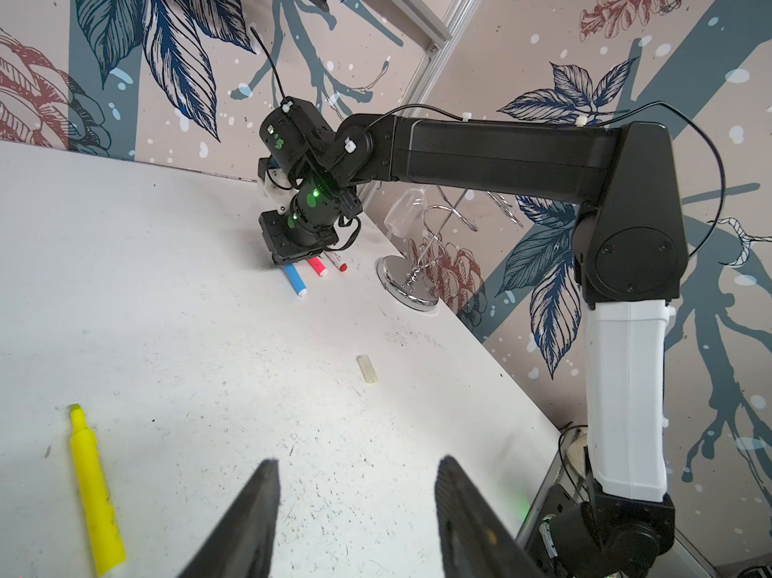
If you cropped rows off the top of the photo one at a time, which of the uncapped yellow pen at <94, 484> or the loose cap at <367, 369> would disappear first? The loose cap.
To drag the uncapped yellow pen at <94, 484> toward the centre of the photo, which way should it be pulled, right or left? Right.
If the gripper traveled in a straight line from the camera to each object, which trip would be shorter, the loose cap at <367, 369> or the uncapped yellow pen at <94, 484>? The uncapped yellow pen.
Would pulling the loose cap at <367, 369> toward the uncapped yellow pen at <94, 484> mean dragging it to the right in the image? No.
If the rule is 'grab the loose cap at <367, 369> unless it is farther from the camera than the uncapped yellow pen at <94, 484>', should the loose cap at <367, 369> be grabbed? No.
